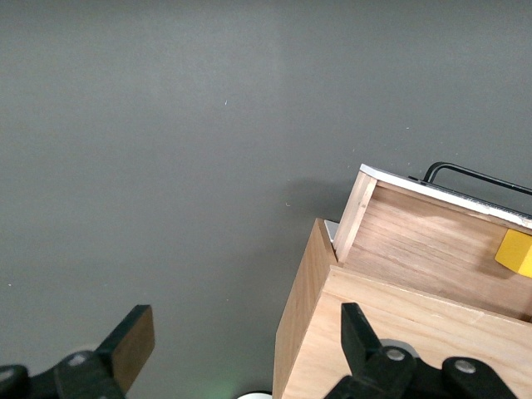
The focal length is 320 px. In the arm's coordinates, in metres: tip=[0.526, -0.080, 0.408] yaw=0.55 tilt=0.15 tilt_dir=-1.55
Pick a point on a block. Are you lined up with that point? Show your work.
Block: at (517, 252)
Where the gripper would land: (280, 187)
Offset right in the image: about 0.310 m
Offset up in the image: about -0.060 m
Image right, in the arm's axes = (cos(yaw), sin(yaw)) = (cos(0.55), sin(0.55)) = (0.853, 0.523)
Image up, in the arm's axes = (-sin(yaw), cos(yaw)) = (-0.523, 0.853)
Move = offset right * image right + offset up * image up = 0.310 * (0.853, 0.523) + (-0.060) * (-0.523, 0.853) = (0.296, 0.111) m
Target = tip + move = (0.526, -0.080) + (0.296, 0.111) = (0.822, 0.031) m
Distance to move = sqrt(0.296^2 + 0.111^2) = 0.316 m
Lined up (within 0.02 m)? 0.316 >= 0.02, so no
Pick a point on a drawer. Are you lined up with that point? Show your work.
Drawer: at (432, 241)
Where the gripper would land: (280, 187)
Offset right in the image: about 0.217 m
Offset up in the image: about -0.058 m
Image right, in the arm's axes = (cos(yaw), sin(yaw)) = (cos(0.55), sin(0.55)) = (0.853, 0.523)
Image up, in the arm's axes = (-sin(yaw), cos(yaw)) = (-0.523, 0.853)
Move = offset right * image right + offset up * image up = 0.217 * (0.853, 0.523) + (-0.058) * (-0.523, 0.853) = (0.215, 0.064) m
Target = tip + move = (0.526, -0.080) + (0.215, 0.064) = (0.741, -0.016) m
Distance to move = sqrt(0.215^2 + 0.064^2) = 0.224 m
Lined up (within 0.02 m)? 0.224 >= 0.02, so no
